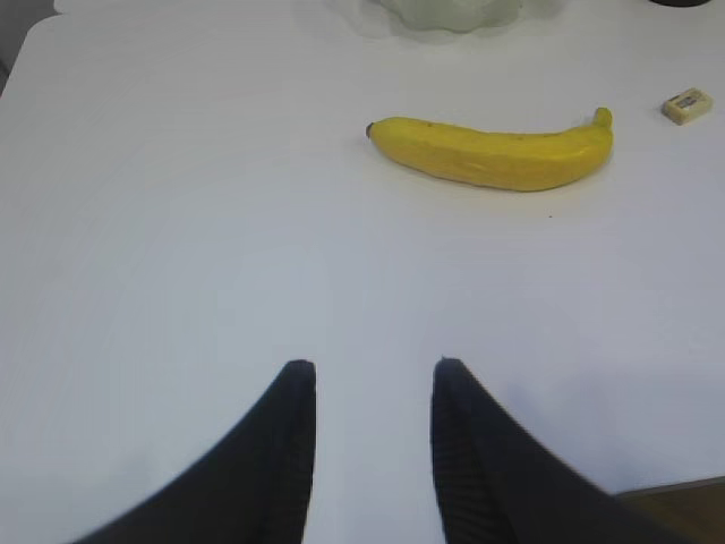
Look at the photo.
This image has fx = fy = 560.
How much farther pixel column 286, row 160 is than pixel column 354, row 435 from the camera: 14 cm.
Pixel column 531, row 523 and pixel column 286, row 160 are 43 cm apart.
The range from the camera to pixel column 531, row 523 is 6 cm.
